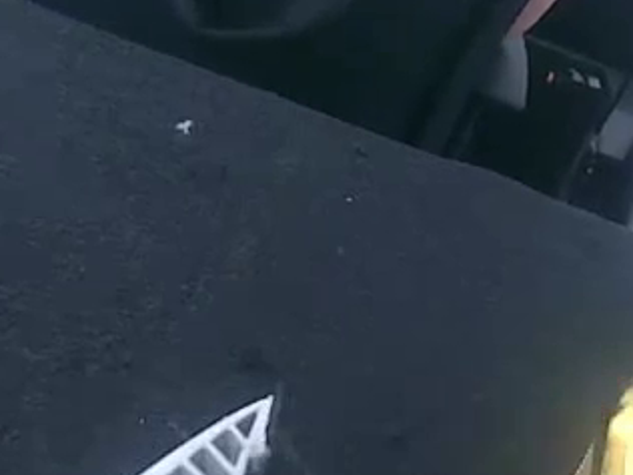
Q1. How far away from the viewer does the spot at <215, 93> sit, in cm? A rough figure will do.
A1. roughly 45 centimetres

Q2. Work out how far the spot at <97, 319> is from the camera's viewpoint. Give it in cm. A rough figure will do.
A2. roughly 30 centimetres

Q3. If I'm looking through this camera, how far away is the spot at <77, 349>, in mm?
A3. roughly 290 millimetres

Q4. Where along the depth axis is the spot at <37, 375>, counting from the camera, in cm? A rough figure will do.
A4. roughly 28 centimetres

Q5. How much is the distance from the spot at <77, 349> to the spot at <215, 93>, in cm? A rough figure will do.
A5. roughly 19 centimetres

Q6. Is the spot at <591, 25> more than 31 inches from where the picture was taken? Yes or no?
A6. yes

